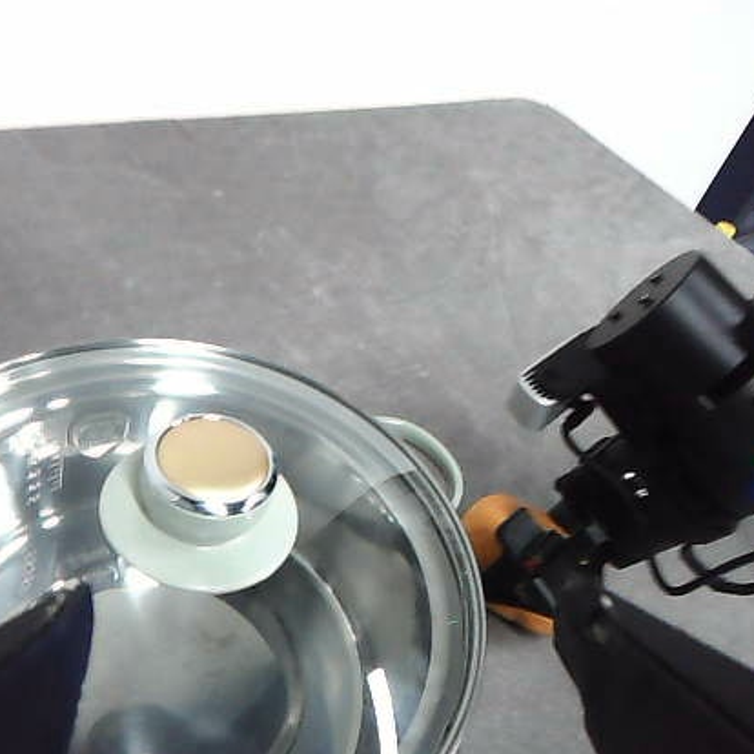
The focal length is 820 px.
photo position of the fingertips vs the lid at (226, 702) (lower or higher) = higher
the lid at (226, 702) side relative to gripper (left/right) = left
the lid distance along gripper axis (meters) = 0.228
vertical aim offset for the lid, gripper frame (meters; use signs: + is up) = -0.198
